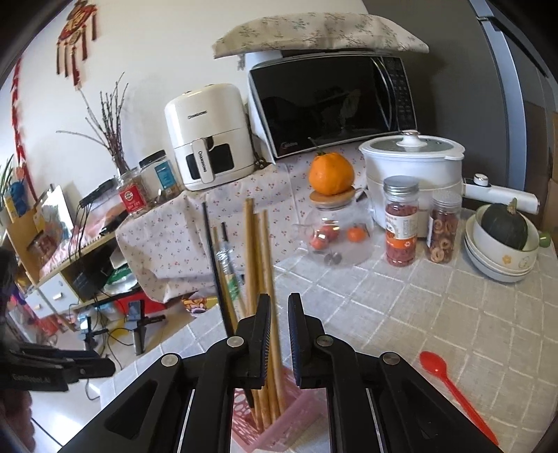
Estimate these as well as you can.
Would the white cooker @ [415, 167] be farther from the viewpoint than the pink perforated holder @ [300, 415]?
yes
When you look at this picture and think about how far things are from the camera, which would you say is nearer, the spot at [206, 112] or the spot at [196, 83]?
the spot at [206, 112]
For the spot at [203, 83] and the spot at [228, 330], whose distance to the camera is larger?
the spot at [203, 83]
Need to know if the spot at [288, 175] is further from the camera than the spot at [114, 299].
no
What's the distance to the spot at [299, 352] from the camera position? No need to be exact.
74 mm
